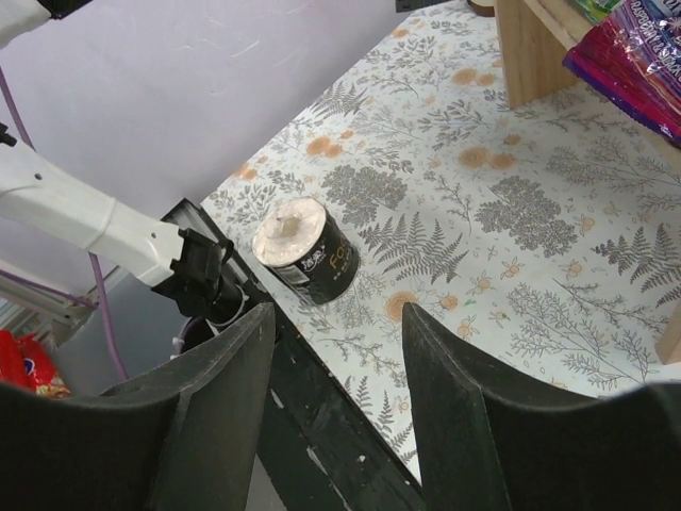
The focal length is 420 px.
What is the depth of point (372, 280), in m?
0.539
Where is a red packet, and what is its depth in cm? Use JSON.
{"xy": [44, 375], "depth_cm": 67.3}
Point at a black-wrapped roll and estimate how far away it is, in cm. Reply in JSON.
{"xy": [301, 245], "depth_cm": 47.5}
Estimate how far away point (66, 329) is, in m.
0.767
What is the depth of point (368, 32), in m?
0.851
